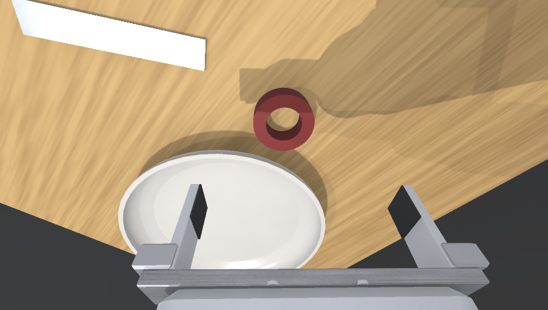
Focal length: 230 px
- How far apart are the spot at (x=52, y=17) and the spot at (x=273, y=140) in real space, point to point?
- Approx. 18 centimeters
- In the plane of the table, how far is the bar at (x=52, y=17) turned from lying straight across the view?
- Approx. 12 degrees
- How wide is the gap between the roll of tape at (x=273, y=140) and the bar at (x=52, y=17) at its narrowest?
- Approx. 5 centimeters
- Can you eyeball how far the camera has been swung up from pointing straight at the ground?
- Approx. 33 degrees
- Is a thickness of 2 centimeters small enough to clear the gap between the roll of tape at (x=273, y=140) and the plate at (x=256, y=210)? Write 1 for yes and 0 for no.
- 0
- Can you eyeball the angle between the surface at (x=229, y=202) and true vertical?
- Approx. 90 degrees
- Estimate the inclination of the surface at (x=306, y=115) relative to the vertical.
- Approx. 90 degrees
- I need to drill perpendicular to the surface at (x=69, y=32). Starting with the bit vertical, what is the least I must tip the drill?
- Approx. 0 degrees
